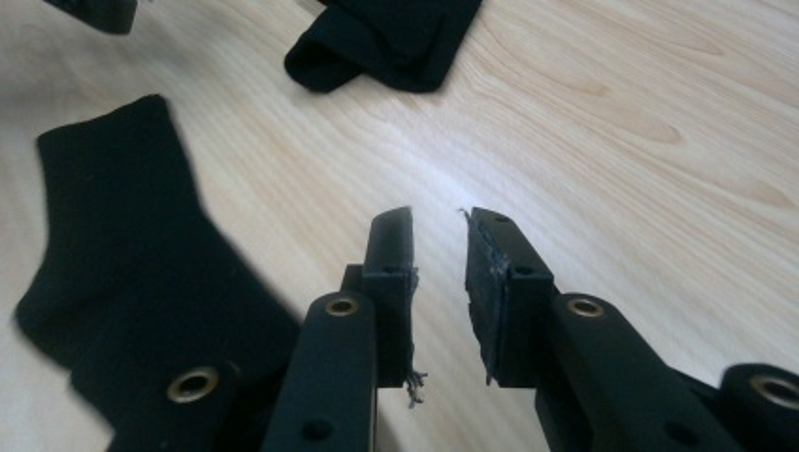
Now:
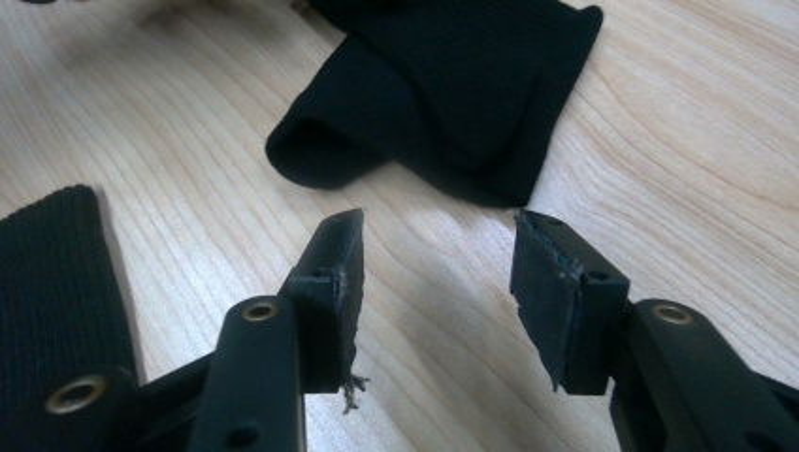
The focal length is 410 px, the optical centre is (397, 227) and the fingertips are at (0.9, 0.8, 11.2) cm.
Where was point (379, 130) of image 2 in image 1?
[351, 51]
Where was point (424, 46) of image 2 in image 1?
[379, 6]
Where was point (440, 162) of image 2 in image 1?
[387, 70]
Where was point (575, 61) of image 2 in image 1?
[467, 12]
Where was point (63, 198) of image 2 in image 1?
[146, 107]
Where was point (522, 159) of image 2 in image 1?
[436, 63]
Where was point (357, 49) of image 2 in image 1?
[336, 10]
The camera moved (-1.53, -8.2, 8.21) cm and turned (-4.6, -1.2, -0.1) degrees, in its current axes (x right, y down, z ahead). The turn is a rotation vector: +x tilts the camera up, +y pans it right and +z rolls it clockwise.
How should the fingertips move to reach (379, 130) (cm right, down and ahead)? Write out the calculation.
Same point in image 1: (351, 51)
Lens distortion: small
Corrected for the turn = (351, 51) rotated by (4.6, 1.2, 0.1) degrees = (358, 11)
Parallax in y = 11 - 130 = -119 px
Pixels from centre = 11 - 227 = -216 px
Depth = (focal length * move down - pixels from centre * move ahead) / parallax = (410 * (-8.2) - (-216) * 8.21) / (-119) = (-3362 - (-1773.36)) / (-119) = -1588.64 / (-119) = 13.3 cm
Right of the camera = (x - centre x) * depth / focal length = (379 - 397) * 13.3 / 410 = -0.6 cm
Down from the camera = (y - centre y) * depth / focal length = (130 - 227) * 13.3 / 410 = -3.1 cm
Offset = (right, down, depth) - fingertips = (-0.6, -3.1, 13.3) - (0.9, 0.8, 11.2) = (-1.5, -3.9, 2.1) cm
Between the fingers? no
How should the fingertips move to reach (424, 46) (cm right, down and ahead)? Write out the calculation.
Same point in image 1: (379, 6)
Lens distortion: small
Corrected for the turn = (379, 6) rotated by (4.6, 1.2, 0.1) degrees = (387, -38)
Parallax in y = -38 - 46 = -84 px
Pixels from centre = -38 - 227 = -265 px
Depth = (focal length * move down - pixels from centre * move ahead) / parallax = (410 * (-8.2) - (-265) * 8.21) / (-84) = (-3362 - (-2175.65)) / (-84) = -1186.35 / (-84) = 14.1 cm
Right of the camera = (x - centre x) * depth / focal length = (424 - 397) * 14.1 / 410 = 0.9 cm
Down from the camera = (y - centre y) * depth / focal length = (46 - 227) * 14.1 / 410 = -6.2 cm
Offset = (right, down, depth) - fingertips = (0.9, -6.2, 14.1) - (0.9, 0.8, 11.2) = (0.0, -7.0, 2.9) cm
Between the fingers? no
